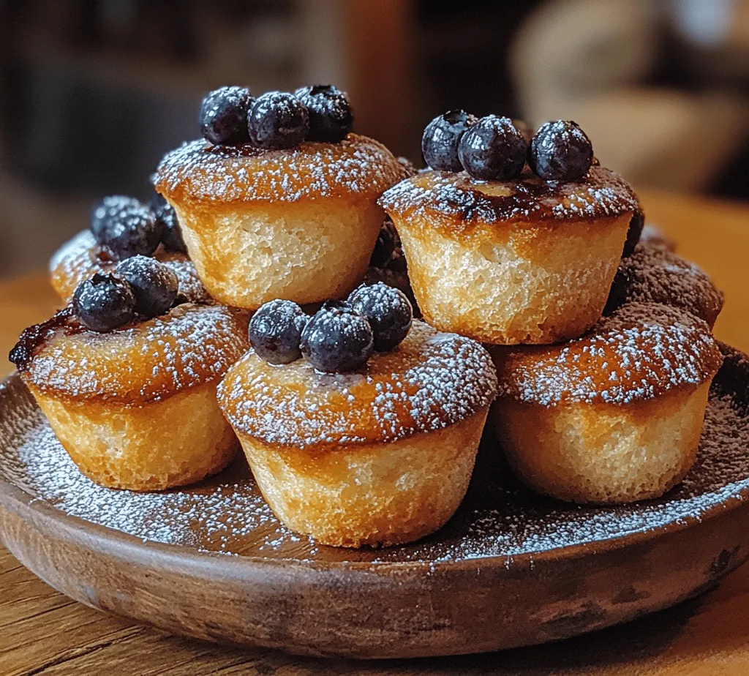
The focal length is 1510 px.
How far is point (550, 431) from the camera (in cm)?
32.0
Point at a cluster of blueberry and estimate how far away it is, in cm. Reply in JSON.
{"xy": [505, 148], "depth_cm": 31.5}
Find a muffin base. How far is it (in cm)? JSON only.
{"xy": [369, 483], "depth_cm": 30.4}
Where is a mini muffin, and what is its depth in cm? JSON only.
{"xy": [365, 437], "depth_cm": 29.7}
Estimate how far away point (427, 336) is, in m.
0.32
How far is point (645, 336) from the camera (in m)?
0.33
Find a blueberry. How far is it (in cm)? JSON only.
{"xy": [337, 339], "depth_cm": 30.1}
